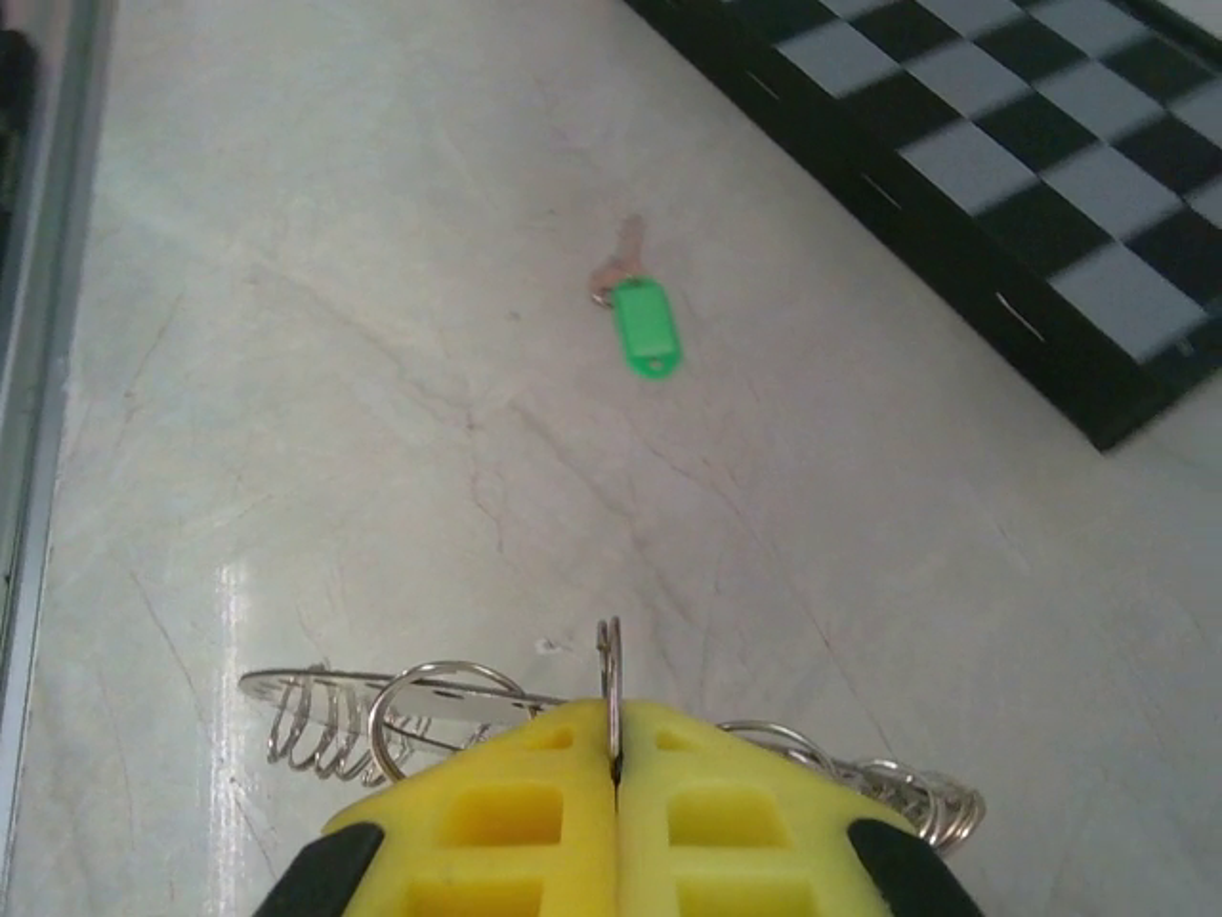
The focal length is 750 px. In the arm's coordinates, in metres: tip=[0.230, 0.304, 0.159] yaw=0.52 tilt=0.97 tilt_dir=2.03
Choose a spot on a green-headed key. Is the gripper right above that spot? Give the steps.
Green-headed key: at (648, 325)
Going straight down, the gripper lands at: (576, 821)
Offset right in the image ≈ 0.028 m
Offset up in the image ≈ 0.179 m
Image right, in the arm's axes = (cos(yaw), sin(yaw)) = (cos(0.52), sin(0.52)) = (0.868, 0.497)
Image up, in the arm's axes = (-sin(yaw), cos(yaw)) = (-0.497, 0.868)
Move = offset right × image right + offset up × image up = 0.028 × (0.868, 0.497) + 0.179 × (-0.497, 0.868) = (-0.065, 0.169) m
New position = tip + move = (0.230, 0.304) + (-0.065, 0.169) = (0.165, 0.473) m
Length of the move = √((-0.065)² + 0.169²) = 0.181 m
Lined up (within 0.02 m)? 0.181 ≥ 0.02, so no
